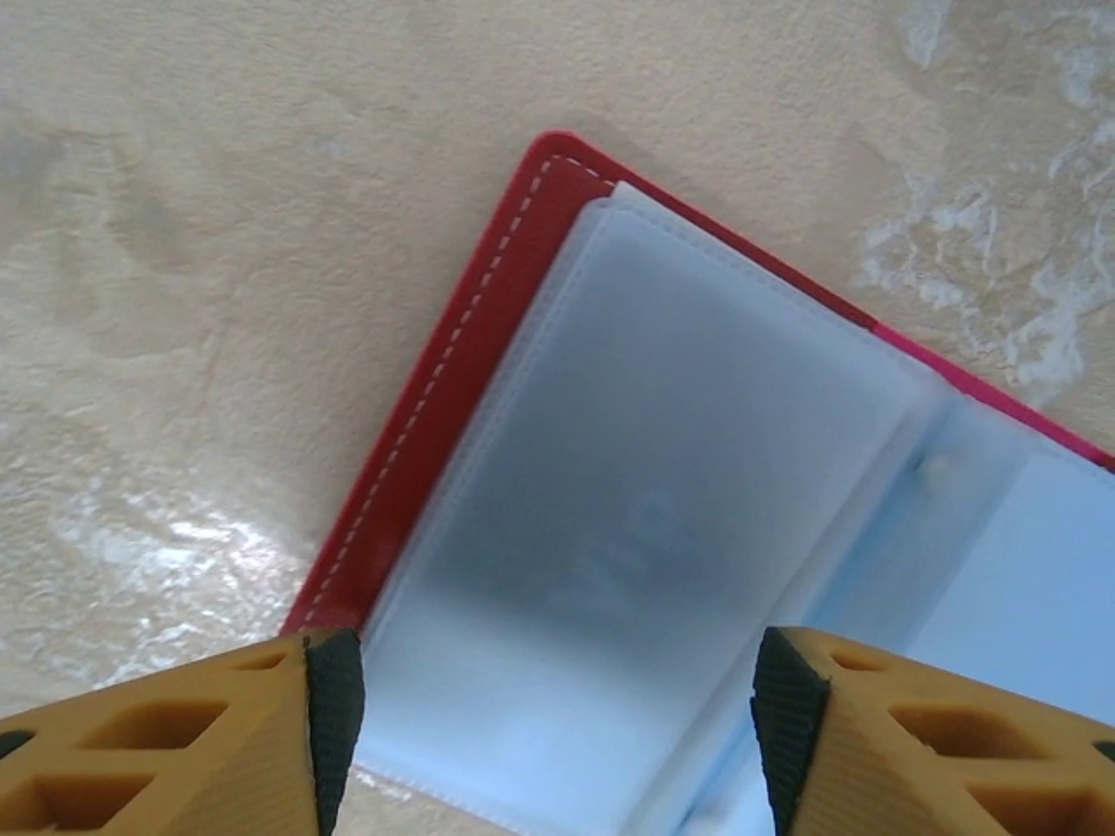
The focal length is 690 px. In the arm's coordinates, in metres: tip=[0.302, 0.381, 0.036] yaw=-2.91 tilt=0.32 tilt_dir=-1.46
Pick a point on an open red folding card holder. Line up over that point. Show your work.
Open red folding card holder: pixel (697, 525)
Going straight down, the gripper lands at: (554, 601)
Gap right in the picture ≈ 0.023 m
Gap up in the picture ≈ 0.013 m
Picture right, in the arm's axes = (cos(yaw), sin(yaw)) = (cos(-2.91), sin(-2.91)) = (-0.973, -0.230)
Picture up, in the arm's axes = (-sin(yaw), cos(yaw)) = (0.230, -0.973)
Move = gap right × picture right + gap up × picture up = 0.023 × (-0.973, -0.230) + 0.013 × (0.230, -0.973) = (-0.019, -0.018) m
Target = tip + move = (0.302, 0.381) + (-0.019, -0.018) = (0.283, 0.363) m
Length of the move = √((-0.019)² + (-0.018)²) = 0.026 m
Lined up already (within 0.02 m)? 0.026 ≥ 0.02, so no
